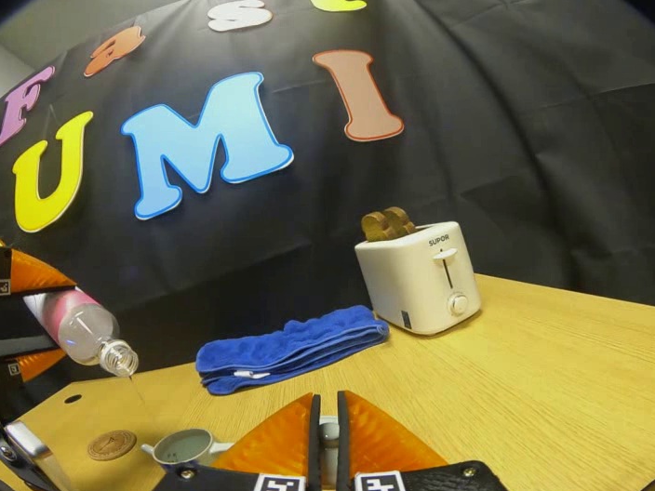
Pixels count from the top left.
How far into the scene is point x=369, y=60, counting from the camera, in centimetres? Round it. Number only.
71

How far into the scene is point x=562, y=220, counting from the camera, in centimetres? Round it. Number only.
51

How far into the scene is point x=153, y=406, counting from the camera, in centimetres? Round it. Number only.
36

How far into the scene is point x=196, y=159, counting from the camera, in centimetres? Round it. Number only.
61

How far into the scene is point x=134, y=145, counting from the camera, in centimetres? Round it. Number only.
59

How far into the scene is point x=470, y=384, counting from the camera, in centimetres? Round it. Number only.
24

